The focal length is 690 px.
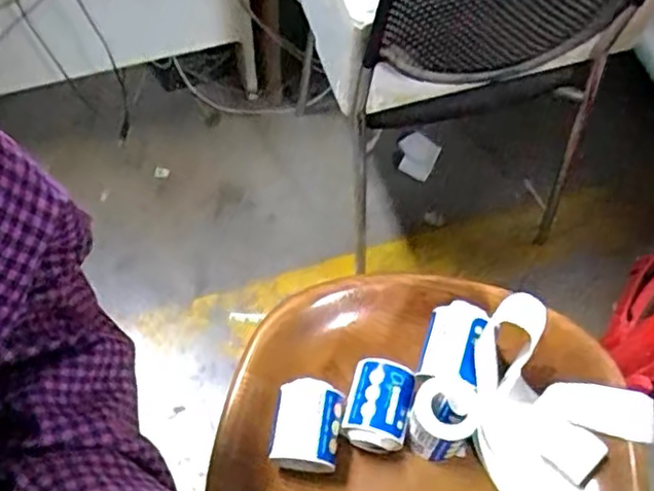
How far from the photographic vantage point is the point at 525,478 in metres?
0.605

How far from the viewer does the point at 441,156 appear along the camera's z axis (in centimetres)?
146.2

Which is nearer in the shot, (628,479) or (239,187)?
(628,479)

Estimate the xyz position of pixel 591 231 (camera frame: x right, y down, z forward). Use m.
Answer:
(0.562, -0.030, 1.452)

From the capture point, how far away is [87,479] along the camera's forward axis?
1.090 feet

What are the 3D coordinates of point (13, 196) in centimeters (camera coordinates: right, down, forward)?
(-14.7, -2.3, 32.9)

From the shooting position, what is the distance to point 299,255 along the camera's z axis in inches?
56.32

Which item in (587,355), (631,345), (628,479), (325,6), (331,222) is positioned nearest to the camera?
(628,479)

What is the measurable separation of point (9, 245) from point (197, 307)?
3.665 ft

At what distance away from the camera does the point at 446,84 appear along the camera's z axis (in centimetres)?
101.4

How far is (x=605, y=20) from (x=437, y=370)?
0.687 metres

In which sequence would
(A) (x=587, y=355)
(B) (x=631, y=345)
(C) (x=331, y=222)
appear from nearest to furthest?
(A) (x=587, y=355) → (B) (x=631, y=345) → (C) (x=331, y=222)

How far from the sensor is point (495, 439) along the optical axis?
2.033 feet

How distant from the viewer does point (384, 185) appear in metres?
1.516

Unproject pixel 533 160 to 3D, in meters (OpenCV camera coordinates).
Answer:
(0.415, -0.172, 1.387)

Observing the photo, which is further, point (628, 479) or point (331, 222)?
point (331, 222)

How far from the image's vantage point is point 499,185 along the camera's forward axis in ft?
4.740

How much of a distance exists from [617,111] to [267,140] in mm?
716

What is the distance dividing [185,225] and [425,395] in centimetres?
103.1

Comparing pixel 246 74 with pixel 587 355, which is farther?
pixel 246 74

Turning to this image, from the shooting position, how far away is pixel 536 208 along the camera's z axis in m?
1.419

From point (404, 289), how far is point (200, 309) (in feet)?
2.772

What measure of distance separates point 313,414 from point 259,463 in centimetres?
7.0
